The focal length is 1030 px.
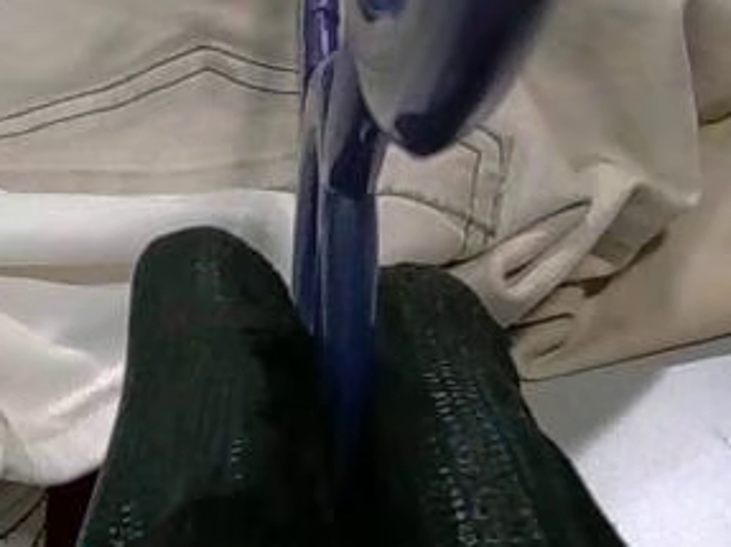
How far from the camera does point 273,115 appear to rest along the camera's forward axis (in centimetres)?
22.9

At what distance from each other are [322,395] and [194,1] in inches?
7.44

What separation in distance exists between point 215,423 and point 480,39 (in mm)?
29

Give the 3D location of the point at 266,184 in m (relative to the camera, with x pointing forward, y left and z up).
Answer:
(0.219, 0.021, 0.019)

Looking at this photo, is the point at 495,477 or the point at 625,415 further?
the point at 625,415

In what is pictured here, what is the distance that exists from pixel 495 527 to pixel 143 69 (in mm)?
201

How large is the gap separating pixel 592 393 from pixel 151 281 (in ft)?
0.630

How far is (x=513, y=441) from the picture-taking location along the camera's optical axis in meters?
0.070

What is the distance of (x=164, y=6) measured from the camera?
0.249 m

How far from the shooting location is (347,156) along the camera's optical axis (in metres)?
0.076

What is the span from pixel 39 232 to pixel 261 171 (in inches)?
2.18

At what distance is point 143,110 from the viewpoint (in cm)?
24.1

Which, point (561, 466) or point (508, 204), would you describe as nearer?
point (561, 466)

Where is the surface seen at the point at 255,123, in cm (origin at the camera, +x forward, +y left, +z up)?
(22.9, 2.4, 3.3)

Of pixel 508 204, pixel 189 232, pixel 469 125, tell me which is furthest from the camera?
pixel 508 204

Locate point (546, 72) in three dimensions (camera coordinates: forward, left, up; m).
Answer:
(0.263, -0.044, 0.050)

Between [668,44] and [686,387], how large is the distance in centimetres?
8.3

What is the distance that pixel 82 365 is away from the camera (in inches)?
6.80

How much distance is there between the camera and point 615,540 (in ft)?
0.228

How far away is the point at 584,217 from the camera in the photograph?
0.240 meters

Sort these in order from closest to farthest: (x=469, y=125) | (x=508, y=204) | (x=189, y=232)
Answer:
(x=469, y=125) → (x=189, y=232) → (x=508, y=204)

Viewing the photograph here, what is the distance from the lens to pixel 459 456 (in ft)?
0.223
